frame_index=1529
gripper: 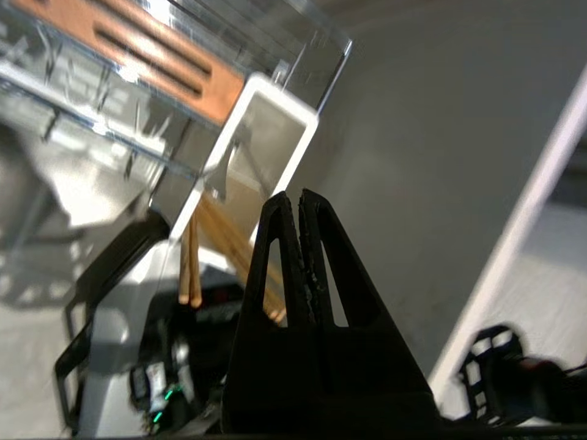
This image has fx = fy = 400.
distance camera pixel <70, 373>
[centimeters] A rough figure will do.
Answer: around 69 cm
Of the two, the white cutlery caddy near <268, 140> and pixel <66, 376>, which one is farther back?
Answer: pixel <66, 376>
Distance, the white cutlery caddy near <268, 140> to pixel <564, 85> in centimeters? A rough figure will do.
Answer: around 22 cm
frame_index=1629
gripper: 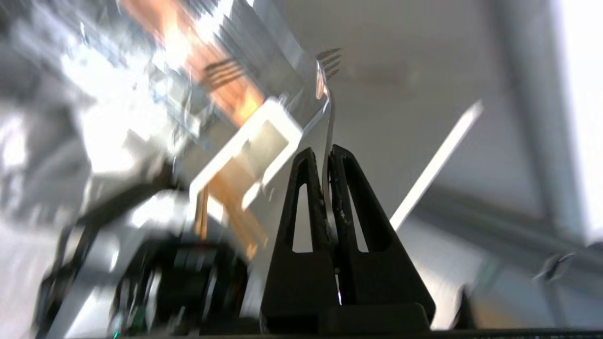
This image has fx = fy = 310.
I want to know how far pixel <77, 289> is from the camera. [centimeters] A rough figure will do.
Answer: around 67 cm
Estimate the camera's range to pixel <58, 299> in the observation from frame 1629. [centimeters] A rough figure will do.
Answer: around 67 cm
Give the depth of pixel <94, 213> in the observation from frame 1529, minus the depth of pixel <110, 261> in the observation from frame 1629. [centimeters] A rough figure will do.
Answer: 16 cm
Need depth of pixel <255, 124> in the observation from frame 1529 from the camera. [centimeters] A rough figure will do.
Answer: around 36 cm
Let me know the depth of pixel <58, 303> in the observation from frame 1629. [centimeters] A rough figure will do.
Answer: around 67 cm
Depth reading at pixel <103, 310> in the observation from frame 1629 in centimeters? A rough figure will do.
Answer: around 69 cm
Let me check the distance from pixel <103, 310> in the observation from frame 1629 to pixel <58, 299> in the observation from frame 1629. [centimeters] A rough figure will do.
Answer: around 9 cm
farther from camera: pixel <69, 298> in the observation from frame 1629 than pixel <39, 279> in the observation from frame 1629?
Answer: no
